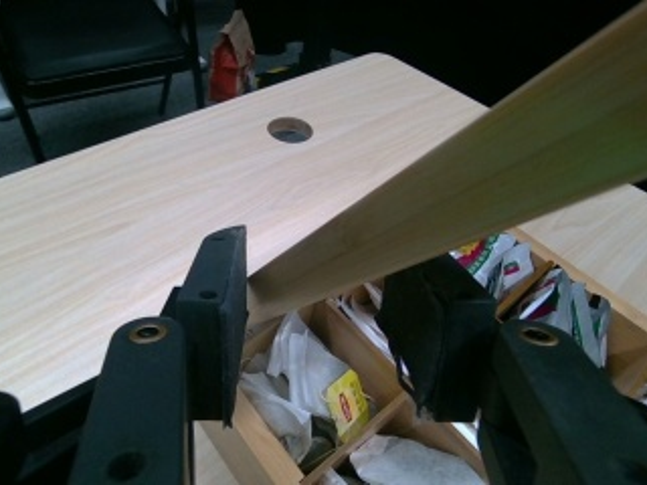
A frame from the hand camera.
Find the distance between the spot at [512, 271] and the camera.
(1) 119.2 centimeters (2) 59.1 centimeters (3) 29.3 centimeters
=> 3
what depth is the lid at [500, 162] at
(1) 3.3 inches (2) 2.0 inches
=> 2
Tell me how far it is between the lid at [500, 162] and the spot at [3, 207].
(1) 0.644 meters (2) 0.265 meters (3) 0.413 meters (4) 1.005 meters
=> 3
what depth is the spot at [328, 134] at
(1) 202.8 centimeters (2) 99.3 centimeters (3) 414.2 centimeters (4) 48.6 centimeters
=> 4
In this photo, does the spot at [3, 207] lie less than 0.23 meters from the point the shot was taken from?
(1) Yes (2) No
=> 2
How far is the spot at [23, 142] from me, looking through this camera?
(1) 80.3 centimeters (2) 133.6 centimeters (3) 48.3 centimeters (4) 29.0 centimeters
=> 2
